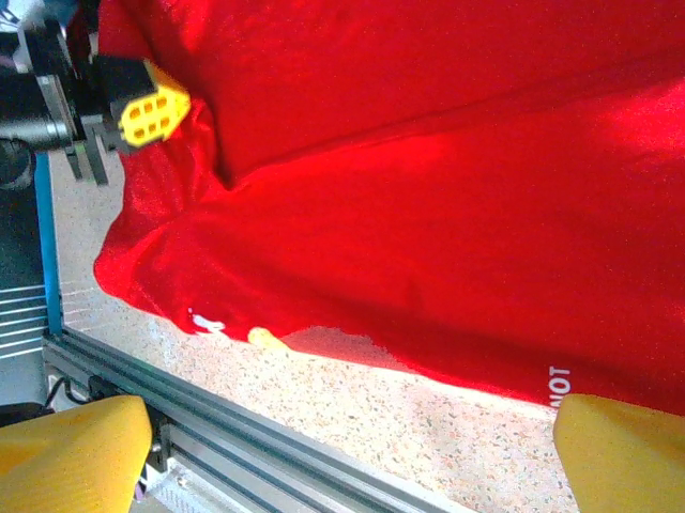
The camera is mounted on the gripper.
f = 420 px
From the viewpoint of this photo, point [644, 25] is 0.179 metres away.
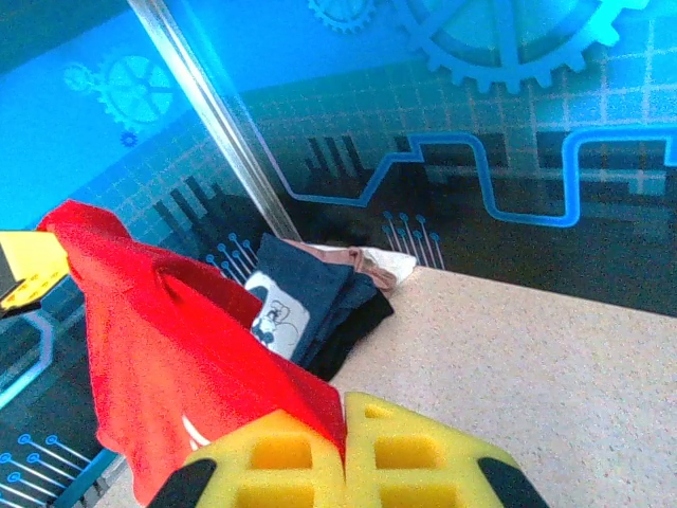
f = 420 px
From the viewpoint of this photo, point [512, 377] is 0.596 metres away.
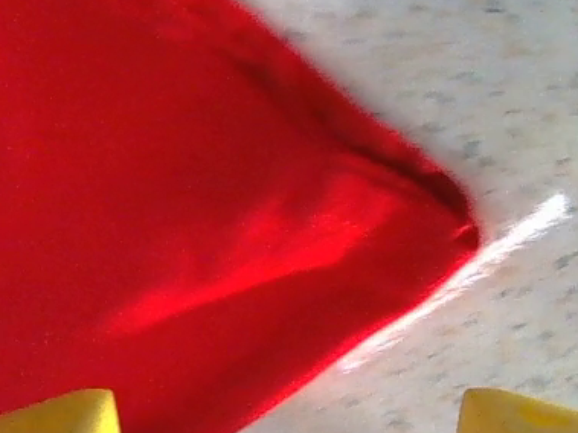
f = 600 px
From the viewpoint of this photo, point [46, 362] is 0.212 metres away.
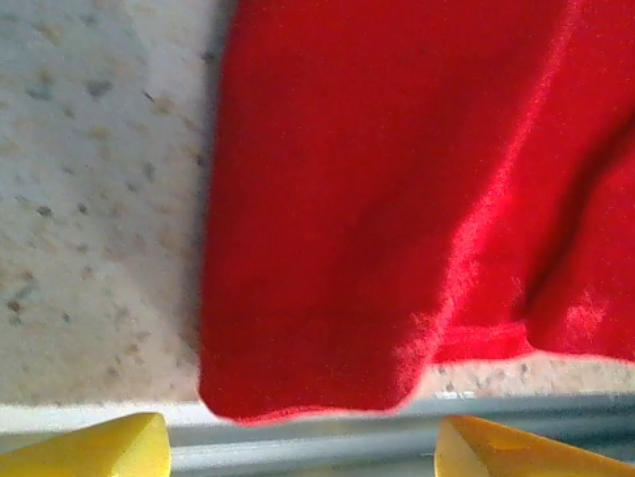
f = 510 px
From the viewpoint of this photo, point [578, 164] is 0.125 metres away.
